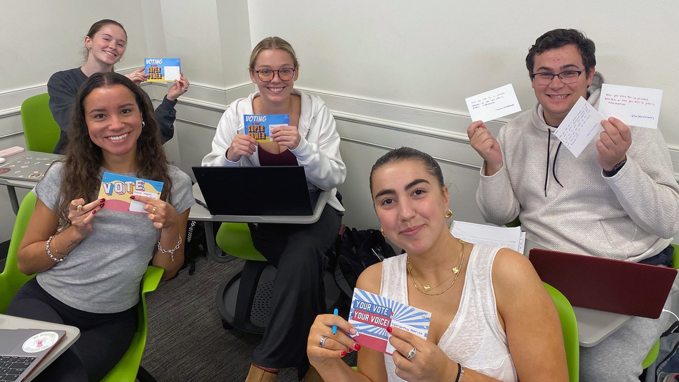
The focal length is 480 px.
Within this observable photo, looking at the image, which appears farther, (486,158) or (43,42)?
(43,42)

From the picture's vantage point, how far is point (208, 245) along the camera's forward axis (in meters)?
2.48

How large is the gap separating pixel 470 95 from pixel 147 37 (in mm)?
2831

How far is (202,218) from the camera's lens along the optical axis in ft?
7.14

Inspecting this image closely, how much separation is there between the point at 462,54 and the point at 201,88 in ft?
6.36

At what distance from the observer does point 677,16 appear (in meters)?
1.98

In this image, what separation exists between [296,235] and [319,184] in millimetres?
300

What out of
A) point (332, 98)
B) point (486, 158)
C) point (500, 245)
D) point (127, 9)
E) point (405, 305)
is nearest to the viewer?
point (405, 305)

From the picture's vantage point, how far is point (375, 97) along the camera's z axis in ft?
9.78

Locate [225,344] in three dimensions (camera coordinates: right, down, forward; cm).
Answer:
(-64, 86, 268)

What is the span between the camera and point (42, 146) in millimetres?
3172

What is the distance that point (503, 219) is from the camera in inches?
86.4

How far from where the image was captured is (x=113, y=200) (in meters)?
1.78

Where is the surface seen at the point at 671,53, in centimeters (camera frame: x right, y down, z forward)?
(142, -59, 203)

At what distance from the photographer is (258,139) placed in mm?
2338

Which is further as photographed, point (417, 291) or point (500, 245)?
point (500, 245)

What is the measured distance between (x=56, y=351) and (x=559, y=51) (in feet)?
6.76

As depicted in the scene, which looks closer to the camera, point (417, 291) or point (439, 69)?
point (417, 291)

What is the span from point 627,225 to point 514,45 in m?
1.01

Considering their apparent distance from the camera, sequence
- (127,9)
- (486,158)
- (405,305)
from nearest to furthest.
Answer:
(405,305) < (486,158) < (127,9)

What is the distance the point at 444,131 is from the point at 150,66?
1.83 m

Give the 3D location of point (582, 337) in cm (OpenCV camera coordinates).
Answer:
(75, 45, 147)

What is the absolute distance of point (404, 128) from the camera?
2873 millimetres
